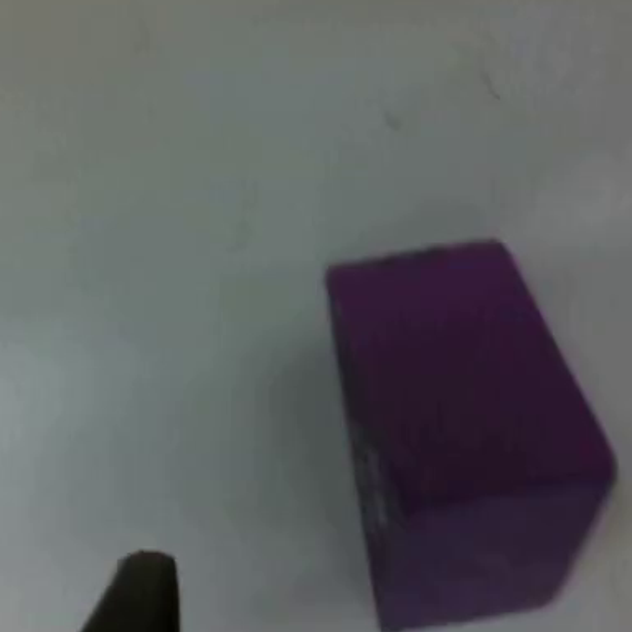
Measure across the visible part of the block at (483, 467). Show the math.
Physical size ≈ 5.9 cm
Opposite edges: (448, 244), (507, 612)
Size in pixels = √((507 − 448)² + (612 − 244)²) = 373 px
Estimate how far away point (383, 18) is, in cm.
15.6
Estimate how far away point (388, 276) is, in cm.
15.7
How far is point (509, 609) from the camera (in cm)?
16.2
